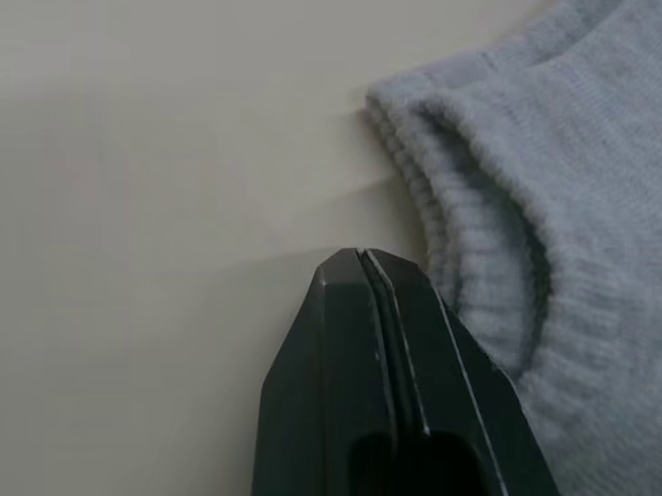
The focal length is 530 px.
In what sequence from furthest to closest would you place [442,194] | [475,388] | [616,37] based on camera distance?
[616,37] > [442,194] > [475,388]

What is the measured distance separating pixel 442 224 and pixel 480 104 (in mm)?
25

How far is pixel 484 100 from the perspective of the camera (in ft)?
0.336

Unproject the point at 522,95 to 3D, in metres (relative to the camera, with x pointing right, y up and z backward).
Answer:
(0.038, 0.031, -0.107)

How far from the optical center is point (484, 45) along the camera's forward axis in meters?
0.129

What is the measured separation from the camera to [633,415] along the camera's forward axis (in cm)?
7.9

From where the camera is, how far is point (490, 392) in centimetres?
6.4

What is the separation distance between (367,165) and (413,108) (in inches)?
0.57

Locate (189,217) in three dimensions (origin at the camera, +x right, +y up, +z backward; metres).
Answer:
(-0.027, 0.006, -0.100)

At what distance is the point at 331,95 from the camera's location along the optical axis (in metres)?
0.116

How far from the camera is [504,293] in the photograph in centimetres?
8.5

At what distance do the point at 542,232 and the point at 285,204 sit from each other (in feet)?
0.154

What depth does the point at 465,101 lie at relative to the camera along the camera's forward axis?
0.099 m

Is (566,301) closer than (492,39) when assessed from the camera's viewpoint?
Yes

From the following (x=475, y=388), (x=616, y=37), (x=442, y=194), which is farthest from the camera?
(x=616, y=37)

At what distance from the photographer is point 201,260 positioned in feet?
0.319

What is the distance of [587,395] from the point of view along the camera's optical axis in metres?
0.079

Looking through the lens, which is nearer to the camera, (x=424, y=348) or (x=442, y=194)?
(x=424, y=348)

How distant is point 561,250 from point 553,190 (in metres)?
0.013

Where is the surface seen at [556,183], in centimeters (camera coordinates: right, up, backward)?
(3.9, 1.1, -9.5)

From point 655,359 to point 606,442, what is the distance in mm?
15

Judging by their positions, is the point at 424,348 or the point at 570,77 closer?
the point at 424,348
